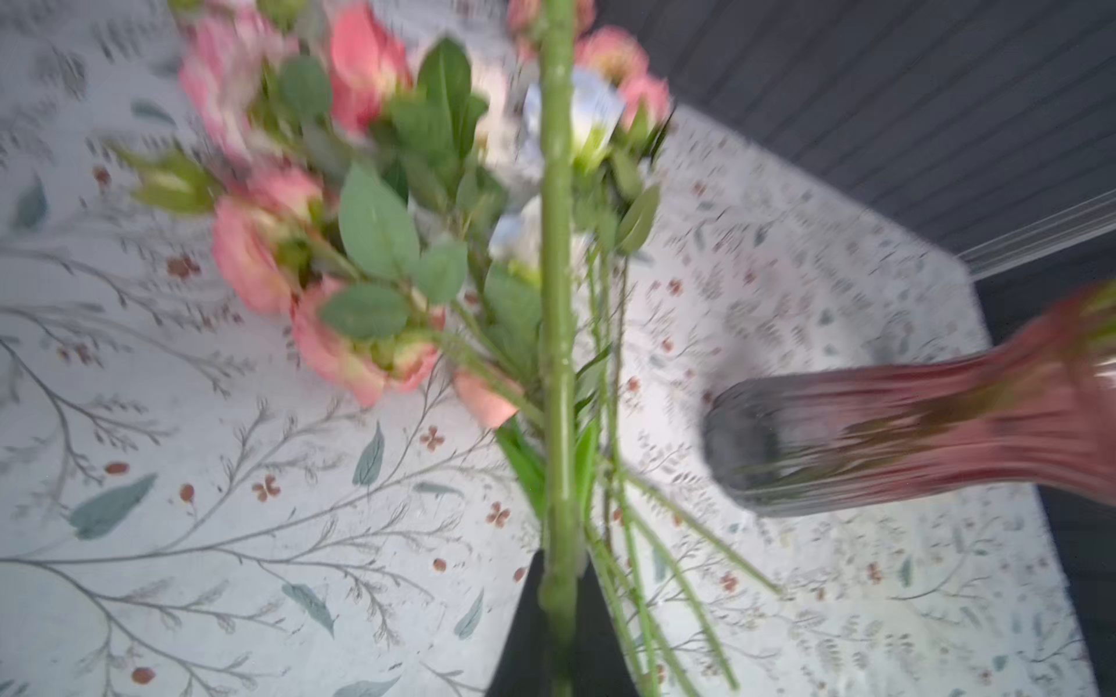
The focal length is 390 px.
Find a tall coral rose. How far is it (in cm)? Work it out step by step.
Location: (610, 51)
Opposite edges: (584, 38), (646, 72)
Span in the image = sqrt((646 - 584)^2 + (72 - 38)^2) = 71 px
Actual span ≈ 6.3 cm
Distance = focal length * actual span / span in the image = 390 * 6.3 / 71 = 34.6 cm
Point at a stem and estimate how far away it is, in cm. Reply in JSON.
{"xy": [555, 599], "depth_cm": 7.4}
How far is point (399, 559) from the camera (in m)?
0.22
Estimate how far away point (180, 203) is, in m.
0.19
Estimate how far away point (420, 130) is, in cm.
27.0
